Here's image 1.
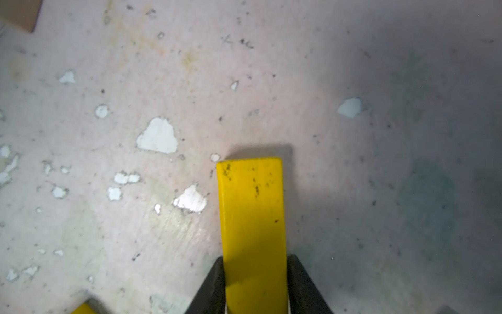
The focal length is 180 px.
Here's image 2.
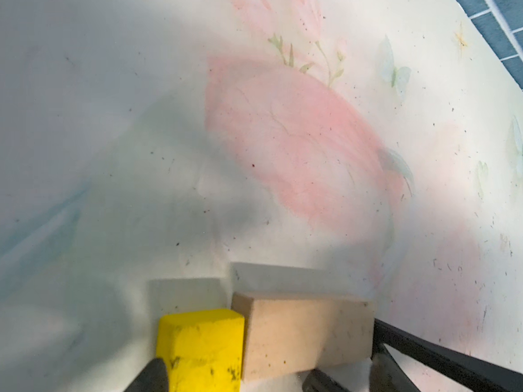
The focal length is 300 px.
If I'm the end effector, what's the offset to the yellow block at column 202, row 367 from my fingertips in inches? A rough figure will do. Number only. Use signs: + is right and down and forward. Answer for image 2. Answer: (-1, +1, +0)
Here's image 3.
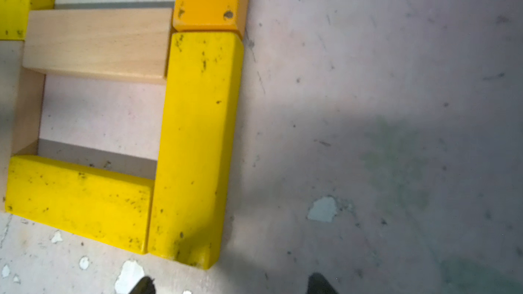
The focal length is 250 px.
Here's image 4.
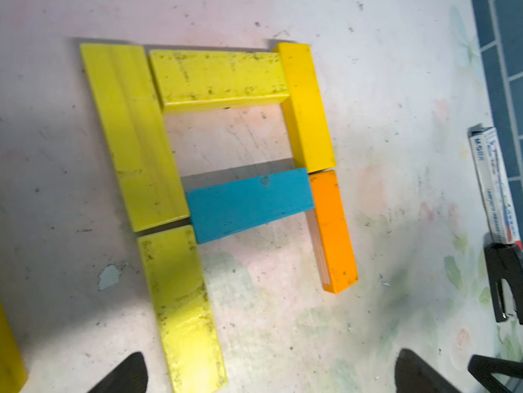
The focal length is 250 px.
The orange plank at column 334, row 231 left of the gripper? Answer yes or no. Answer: No.
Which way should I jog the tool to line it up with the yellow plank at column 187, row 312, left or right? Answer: left
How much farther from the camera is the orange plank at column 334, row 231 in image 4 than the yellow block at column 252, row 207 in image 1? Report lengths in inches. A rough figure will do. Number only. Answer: 5
